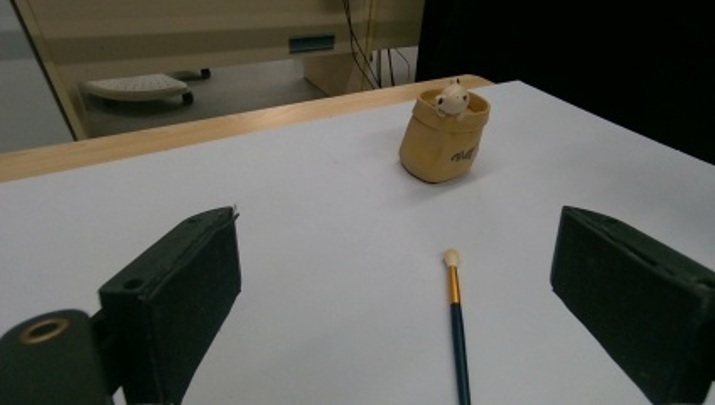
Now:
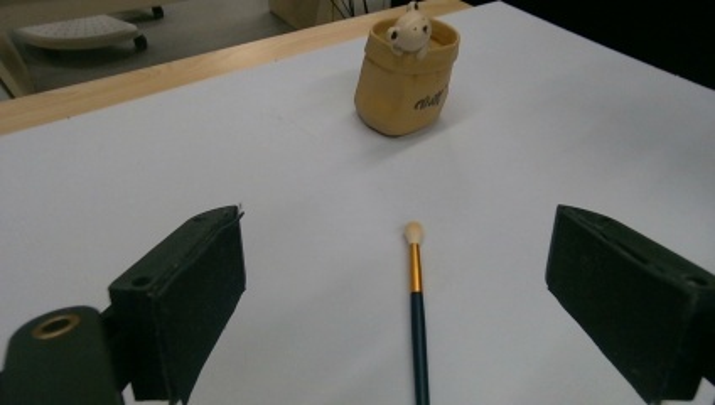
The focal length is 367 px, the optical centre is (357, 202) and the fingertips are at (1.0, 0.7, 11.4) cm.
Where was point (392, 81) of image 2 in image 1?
[434, 137]
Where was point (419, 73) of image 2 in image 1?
[456, 132]
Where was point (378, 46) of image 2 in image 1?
[425, 109]
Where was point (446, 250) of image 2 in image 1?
[479, 274]
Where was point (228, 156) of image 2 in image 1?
[292, 189]
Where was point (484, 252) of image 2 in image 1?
[513, 278]
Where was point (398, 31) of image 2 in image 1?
[444, 98]
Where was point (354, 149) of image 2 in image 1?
[398, 191]
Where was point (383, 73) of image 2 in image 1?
[427, 130]
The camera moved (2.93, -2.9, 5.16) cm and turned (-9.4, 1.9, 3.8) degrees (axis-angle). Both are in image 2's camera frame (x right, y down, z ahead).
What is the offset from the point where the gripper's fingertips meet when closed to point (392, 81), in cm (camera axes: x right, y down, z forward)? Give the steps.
Same point in image 1: (434, 137)
Lens distortion: small
Without the rotation = (434, 137) rotated by (9.4, -1.9, -3.8) degrees = (418, 68)
Parallax in x = 418 − 392 = 26 px
Pixels from centre = 418 − 357 = 61 px
Depth = (focal length × move right − pixels from centre × move ahead) ÷ parallax = (367 × 2.93 − 61 × 5.16) ÷ 26 = (1075.31 − 314.76) ÷ 26 = 760.55 ÷ 26 = 29.3 cm
Right of the camera = (x − centre x) × depth ÷ focal length = (392 − 357) × 29.3 ÷ 367 = 2.8 cm
Down from the camera = (y − centre y) × depth ÷ focal length = (81 − 202) × 29.3 ÷ 367 = -9.7 cm
From the fingertips = (right, down, depth) − fingertips = (2.8, -9.7, 29.3) − (1.0, 0.7, 11.4) = (1.8, -10.4, 17.9) cm
Between the fingers? no
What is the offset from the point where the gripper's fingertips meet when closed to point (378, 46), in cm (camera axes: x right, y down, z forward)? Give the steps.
Same point in image 1: (425, 109)
Lens distortion: small
Without the rotation = (425, 109) rotated by (9.4, -1.9, -3.8) degrees = (407, 38)
Parallax in x = 407 − 378 = 29 px
Pixels from centre = 407 − 357 = 50 px
Depth = (focal length × move right − pixels from centre × move ahead) ÷ parallax = (367 × 2.93 − 50 × 5.16) ÷ 29 = (1075.31 − 258) ÷ 29 = 817.31 ÷ 29 = 28.2 cm
Right of the camera = (x − centre x) × depth ÷ focal length = (378 − 357) × 28.2 ÷ 367 = 1.6 cm
Down from the camera = (y − centre y) × depth ÷ focal length = (46 − 202) × 28.2 ÷ 367 = -12.0 cm
From the fingertips = (right, down, depth) − fingertips = (1.6, -12.0, 28.2) − (1.0, 0.7, 11.4) = (0.6, -12.7, 16.8) cm
Between the fingers? no
